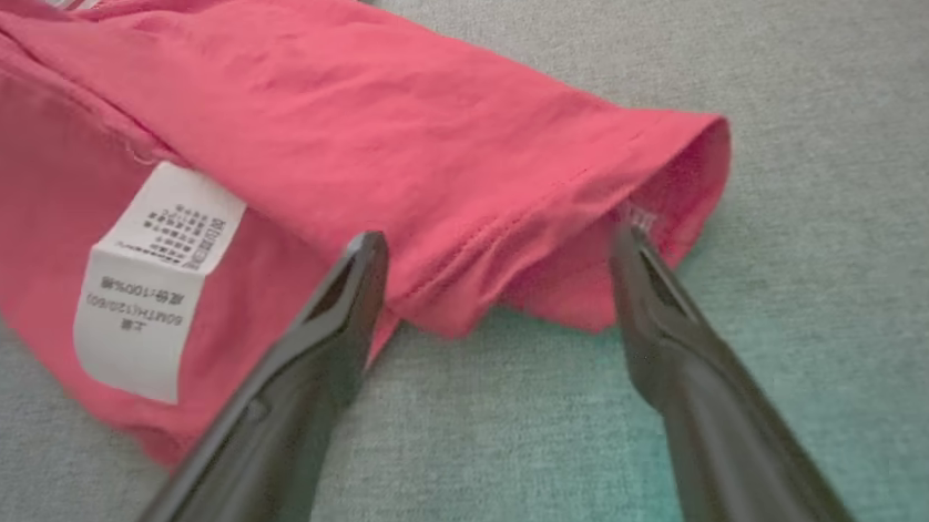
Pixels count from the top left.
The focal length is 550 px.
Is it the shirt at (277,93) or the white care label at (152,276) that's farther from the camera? shirt
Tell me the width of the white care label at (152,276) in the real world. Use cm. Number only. 2.8
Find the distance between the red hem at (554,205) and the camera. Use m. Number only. 0.134
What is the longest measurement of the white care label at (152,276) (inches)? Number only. 2.3
